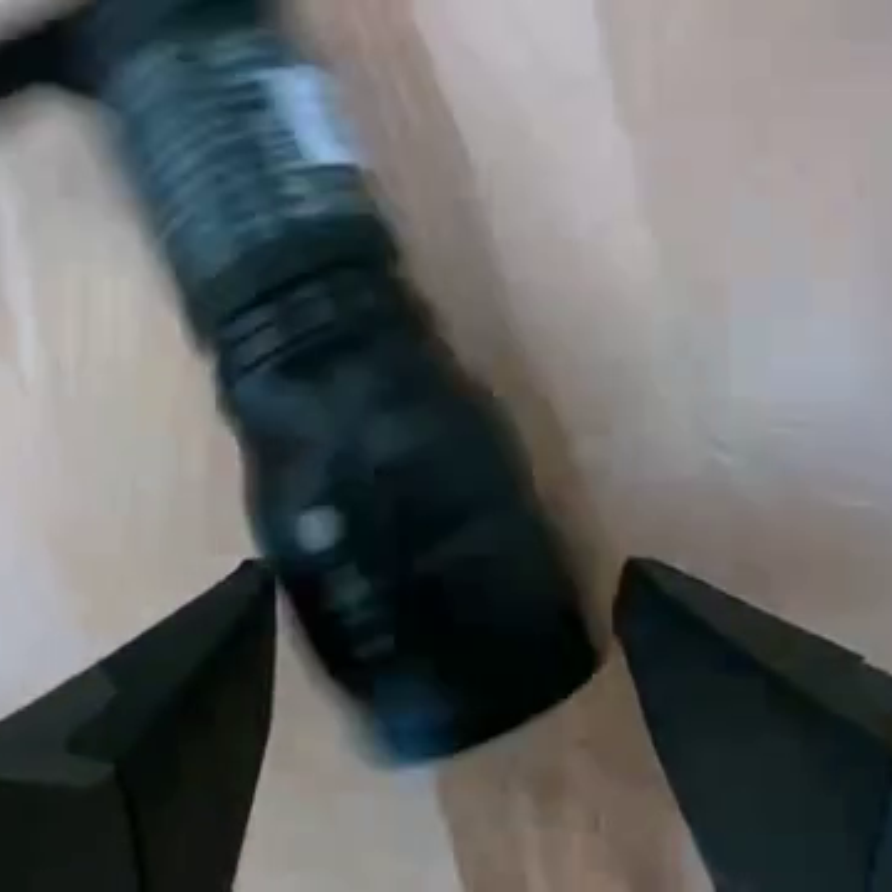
how much sideways and how much vertical for the gripper to target the black flashlight seen at <353, 484>
Tell me briefly.

Just 1 cm left and 2 cm up.

Give me the range from the camera to the black flashlight seen at <353, 484>. Tell me briefly.

Roughly 9 cm from the viewpoint.

